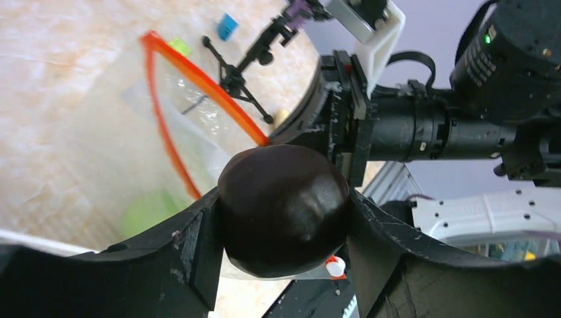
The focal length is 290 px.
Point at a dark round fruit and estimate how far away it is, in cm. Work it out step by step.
Position in the image: (283, 188)
Edge pixels: (278, 145), (293, 274)
Apparent size = sqrt((293 - 278)^2 + (274 - 145)^2) = 130 px
Actual size ≈ 5.4 cm
Depth = focal length * actual size / apparent size = 290 * 5.4 / 130 = 12.0 cm
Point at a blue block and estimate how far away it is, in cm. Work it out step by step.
Position in the image: (228, 24)
Edge pixels: (218, 35), (232, 18)
Apparent size = sqrt((232 - 218)^2 + (35 - 18)^2) = 22 px
Actual size ≈ 4.0 cm
Depth = focal length * actual size / apparent size = 290 * 4.0 / 22 = 52.7 cm
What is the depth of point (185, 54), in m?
0.480
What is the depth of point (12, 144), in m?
0.321
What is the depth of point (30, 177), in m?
0.322
